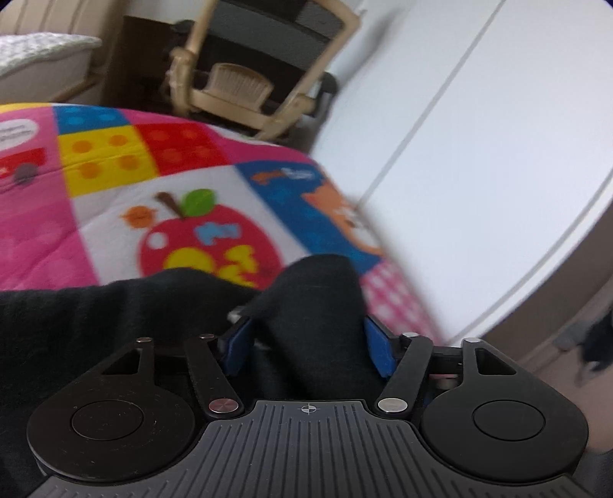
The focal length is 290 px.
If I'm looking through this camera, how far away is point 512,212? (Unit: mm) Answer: In camera coordinates, point 512,212 has a depth of 317 mm.
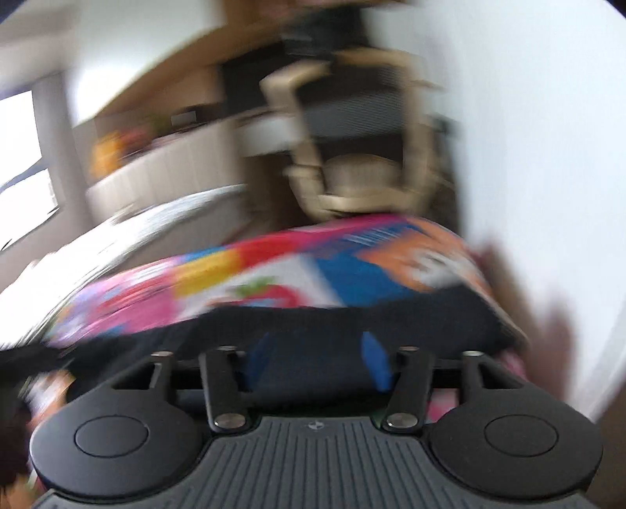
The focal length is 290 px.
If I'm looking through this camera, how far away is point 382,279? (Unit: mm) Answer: In camera coordinates, point 382,279 has a depth of 326 mm.
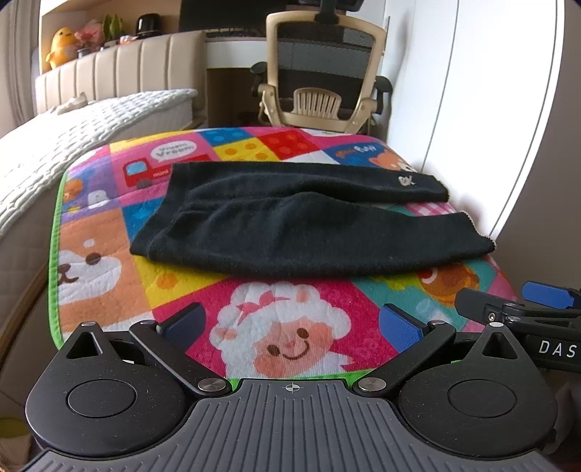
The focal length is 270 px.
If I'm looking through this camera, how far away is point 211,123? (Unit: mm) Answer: In camera coordinates, point 211,123 has a depth of 1480 mm.
